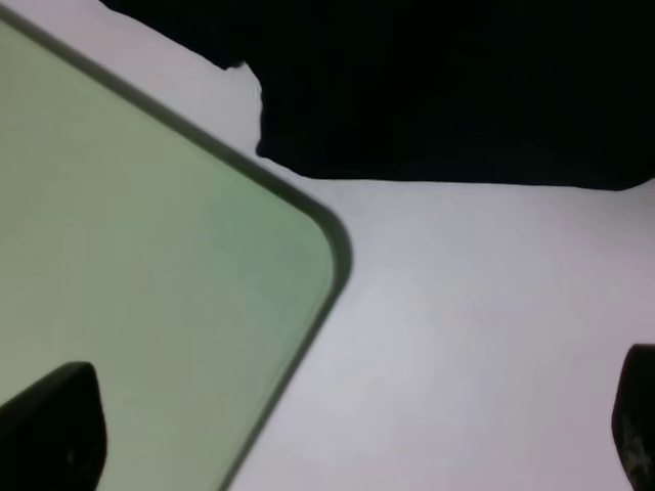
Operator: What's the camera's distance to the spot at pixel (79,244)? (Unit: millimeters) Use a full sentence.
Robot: From the lens, the spot at pixel (79,244) is about 433 millimeters away.
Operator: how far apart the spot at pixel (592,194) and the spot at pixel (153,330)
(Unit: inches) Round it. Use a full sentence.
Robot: The 3D distance between the spot at pixel (592,194) and the spot at pixel (153,330) comes to 11 inches.
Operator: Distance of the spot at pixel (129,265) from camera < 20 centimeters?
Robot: no
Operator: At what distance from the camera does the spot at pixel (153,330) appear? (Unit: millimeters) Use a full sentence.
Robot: Looking through the camera, the spot at pixel (153,330) is about 416 millimeters away.
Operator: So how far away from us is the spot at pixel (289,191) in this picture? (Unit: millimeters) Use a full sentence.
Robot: From where the picture was taken, the spot at pixel (289,191) is about 372 millimeters away.
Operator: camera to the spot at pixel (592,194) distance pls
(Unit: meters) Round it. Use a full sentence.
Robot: The spot at pixel (592,194) is at a depth of 0.31 meters.
